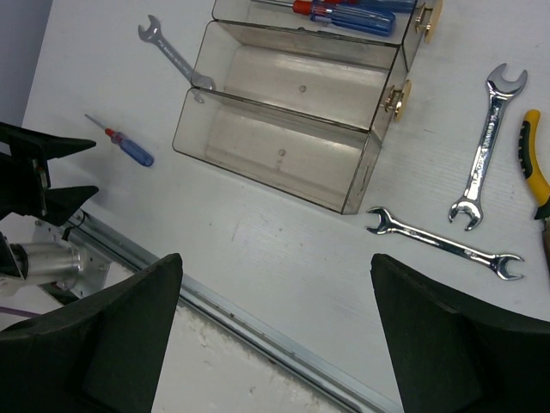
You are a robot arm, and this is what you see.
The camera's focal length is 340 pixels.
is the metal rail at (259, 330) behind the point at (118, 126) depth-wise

no

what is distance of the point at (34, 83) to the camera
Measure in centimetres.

63.0

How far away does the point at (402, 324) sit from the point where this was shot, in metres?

0.111

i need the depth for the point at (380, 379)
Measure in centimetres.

35.0

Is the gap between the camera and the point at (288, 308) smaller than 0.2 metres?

no

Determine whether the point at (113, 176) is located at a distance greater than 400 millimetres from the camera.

yes

